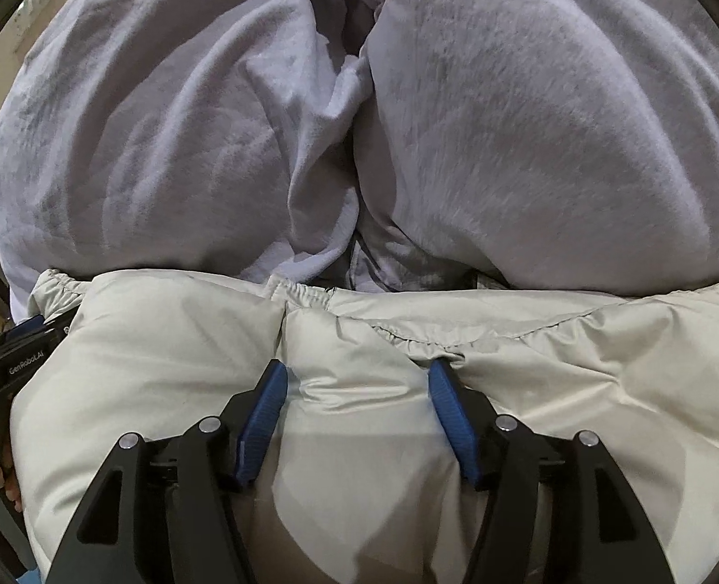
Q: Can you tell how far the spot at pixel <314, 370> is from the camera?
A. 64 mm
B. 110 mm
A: B.
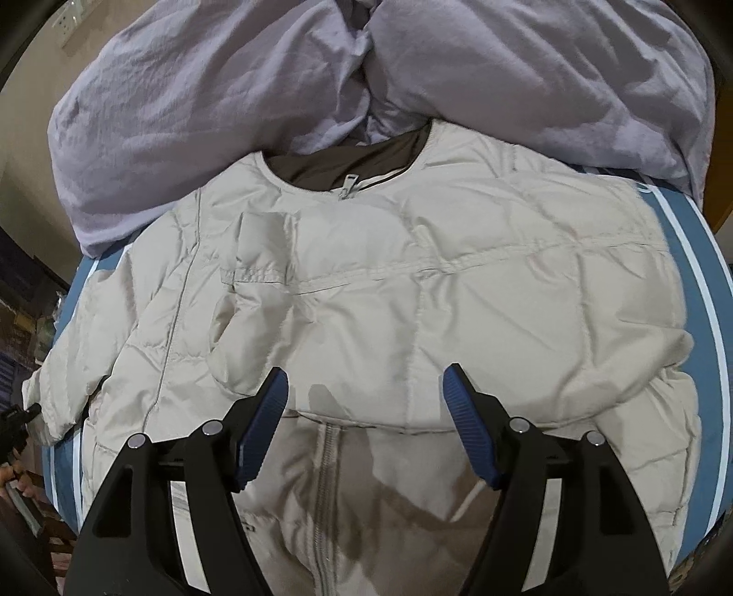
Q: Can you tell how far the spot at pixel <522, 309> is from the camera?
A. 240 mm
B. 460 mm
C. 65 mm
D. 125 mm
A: D.
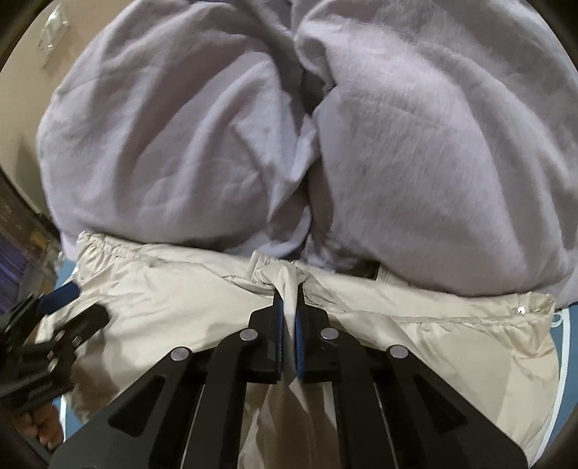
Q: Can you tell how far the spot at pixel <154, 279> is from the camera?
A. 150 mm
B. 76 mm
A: A.
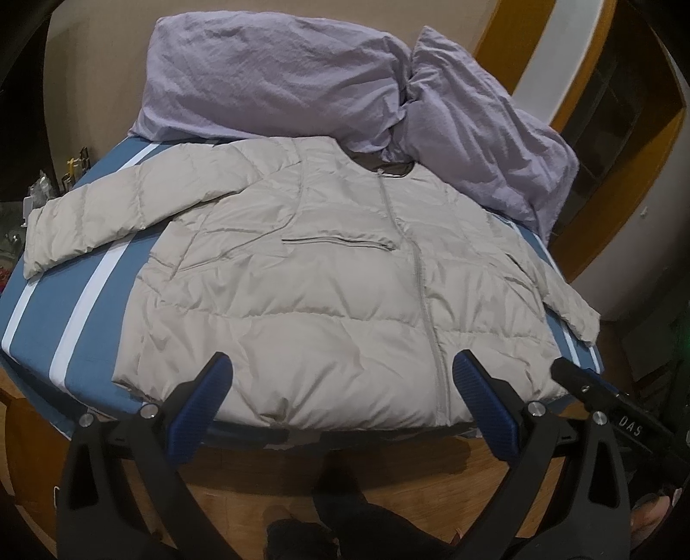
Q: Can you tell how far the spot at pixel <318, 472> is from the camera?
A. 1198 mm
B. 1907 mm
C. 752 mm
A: C.
